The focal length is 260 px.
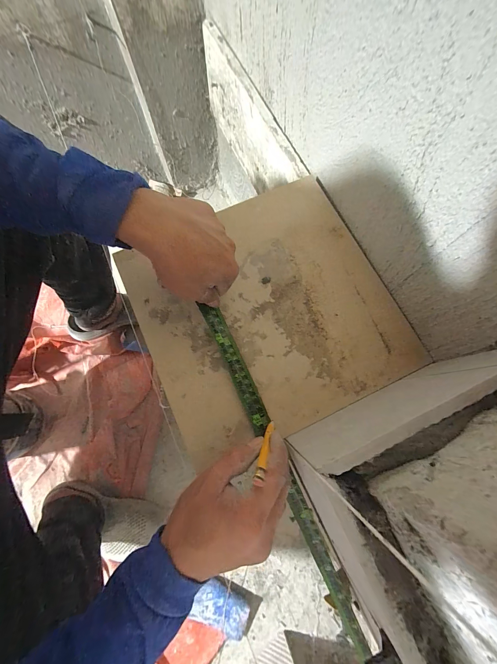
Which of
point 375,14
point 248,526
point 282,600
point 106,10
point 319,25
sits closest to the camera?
point 248,526

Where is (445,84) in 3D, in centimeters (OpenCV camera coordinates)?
(14.3, -17.9, 19.2)

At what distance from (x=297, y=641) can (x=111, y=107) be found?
1.222 metres

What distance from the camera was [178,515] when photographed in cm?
20.8

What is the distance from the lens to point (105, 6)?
1.469 feet

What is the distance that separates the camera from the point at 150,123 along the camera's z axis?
632 mm

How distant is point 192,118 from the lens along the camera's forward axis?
0.646 metres

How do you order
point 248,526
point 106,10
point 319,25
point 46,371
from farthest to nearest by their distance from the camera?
point 46,371
point 106,10
point 319,25
point 248,526

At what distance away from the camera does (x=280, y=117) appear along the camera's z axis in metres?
0.410

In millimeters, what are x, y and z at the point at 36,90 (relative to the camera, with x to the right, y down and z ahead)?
(-425, -484, 530)

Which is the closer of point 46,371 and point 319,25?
point 319,25

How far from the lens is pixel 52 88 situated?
0.539 metres

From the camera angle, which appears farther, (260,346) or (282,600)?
(282,600)

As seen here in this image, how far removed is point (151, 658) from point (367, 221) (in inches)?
17.84

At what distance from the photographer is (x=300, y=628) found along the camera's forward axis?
55.0 cm

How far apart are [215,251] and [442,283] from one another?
0.223 m

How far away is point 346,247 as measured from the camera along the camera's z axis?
350 mm

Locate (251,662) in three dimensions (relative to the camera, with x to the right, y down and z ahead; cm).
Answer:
(0.7, 65.6, 52.5)

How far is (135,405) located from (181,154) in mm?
680

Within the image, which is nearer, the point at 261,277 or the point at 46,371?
the point at 261,277

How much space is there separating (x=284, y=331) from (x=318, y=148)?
0.254 meters

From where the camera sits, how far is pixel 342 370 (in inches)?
12.11

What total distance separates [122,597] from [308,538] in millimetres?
172
